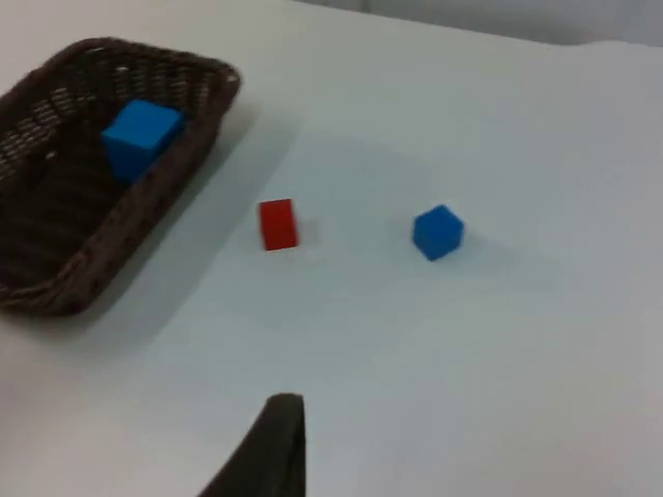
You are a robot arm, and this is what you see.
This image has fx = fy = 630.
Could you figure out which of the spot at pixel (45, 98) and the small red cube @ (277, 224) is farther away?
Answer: spot at pixel (45, 98)
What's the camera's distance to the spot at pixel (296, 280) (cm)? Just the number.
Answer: 50.2
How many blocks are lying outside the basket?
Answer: Two blocks are outside the basket.
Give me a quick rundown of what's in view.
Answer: A dark brown woven basket sits at the left of a white surface with a blue block inside it. A red block and another blue block are out on the surface. A black part, probably the gripper, pokes in at the bottom edge.
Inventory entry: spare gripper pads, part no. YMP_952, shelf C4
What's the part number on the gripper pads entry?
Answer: YMP_952
